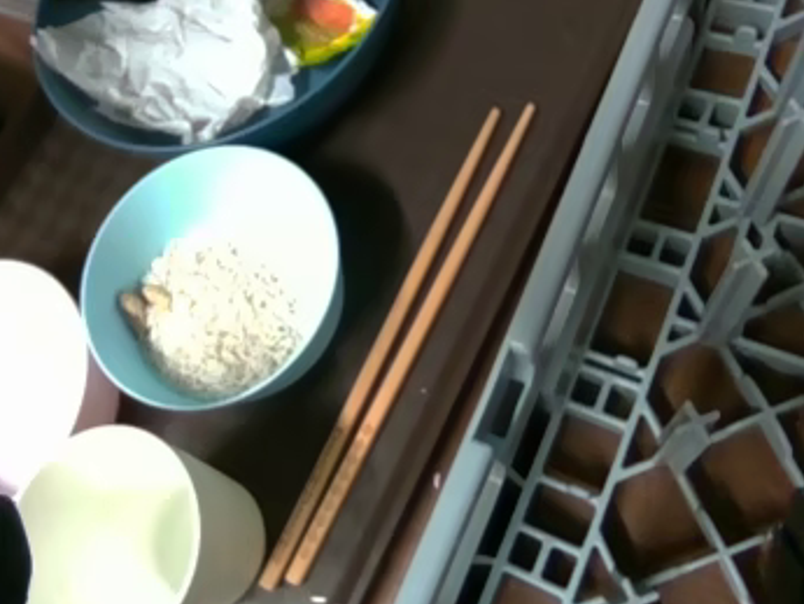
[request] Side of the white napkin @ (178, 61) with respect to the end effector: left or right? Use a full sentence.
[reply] With respect to the fingers, the white napkin @ (178, 61) is located on the left.
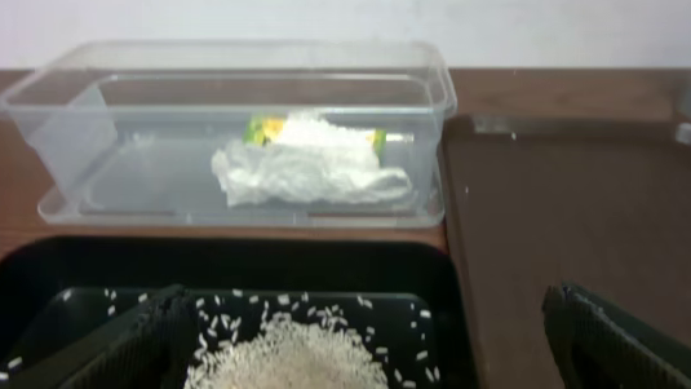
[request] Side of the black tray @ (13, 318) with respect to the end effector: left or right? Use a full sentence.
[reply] With respect to the fingers, the black tray @ (13, 318) is located on the left.
